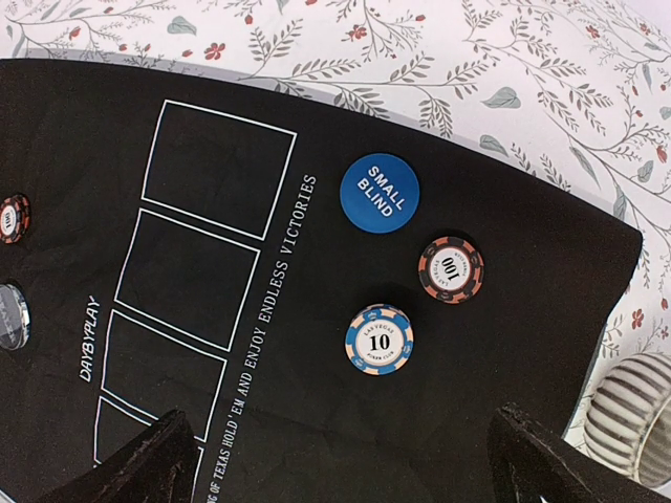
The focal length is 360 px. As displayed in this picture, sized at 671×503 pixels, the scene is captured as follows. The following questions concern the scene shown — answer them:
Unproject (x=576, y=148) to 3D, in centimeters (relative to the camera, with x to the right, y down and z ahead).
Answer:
(18.1, -7.7, 22.2)

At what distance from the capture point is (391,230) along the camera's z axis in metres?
0.217

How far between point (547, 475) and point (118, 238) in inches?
10.62

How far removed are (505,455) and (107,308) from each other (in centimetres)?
26.0

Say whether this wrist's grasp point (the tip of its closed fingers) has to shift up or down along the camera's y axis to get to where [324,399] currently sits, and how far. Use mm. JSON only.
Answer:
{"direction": "down", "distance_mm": 46}

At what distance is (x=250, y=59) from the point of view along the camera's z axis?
0.750ft

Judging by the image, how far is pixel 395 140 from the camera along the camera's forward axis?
21.1 centimetres

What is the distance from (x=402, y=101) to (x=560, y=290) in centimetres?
17.1

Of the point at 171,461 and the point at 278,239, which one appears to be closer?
the point at 171,461

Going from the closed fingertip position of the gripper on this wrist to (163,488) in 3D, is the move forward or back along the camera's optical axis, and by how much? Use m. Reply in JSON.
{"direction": "back", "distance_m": 0.018}

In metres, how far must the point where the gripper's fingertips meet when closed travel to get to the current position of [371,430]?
0.145

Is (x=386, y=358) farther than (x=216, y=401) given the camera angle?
No

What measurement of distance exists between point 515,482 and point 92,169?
0.303 meters

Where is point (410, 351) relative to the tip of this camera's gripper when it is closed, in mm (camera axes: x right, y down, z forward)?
(45, 13, 125)

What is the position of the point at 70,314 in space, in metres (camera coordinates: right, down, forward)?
(-0.211, 0.052, 0.225)

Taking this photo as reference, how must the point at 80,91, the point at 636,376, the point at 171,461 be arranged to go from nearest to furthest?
the point at 171,461 → the point at 636,376 → the point at 80,91

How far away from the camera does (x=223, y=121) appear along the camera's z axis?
21.1 cm

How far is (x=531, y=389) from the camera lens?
0.709 ft

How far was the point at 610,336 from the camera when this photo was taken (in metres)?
0.218

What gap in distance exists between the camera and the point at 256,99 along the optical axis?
20.9cm

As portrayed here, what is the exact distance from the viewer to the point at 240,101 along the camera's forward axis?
209mm

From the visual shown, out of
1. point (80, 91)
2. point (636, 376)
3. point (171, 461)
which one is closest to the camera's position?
point (171, 461)

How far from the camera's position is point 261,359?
22.1 cm

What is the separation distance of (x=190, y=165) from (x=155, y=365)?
14.2 centimetres

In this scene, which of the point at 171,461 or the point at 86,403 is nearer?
the point at 171,461

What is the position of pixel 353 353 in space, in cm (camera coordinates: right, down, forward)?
(1.0, 6.1, 20.1)

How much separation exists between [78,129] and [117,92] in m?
0.047
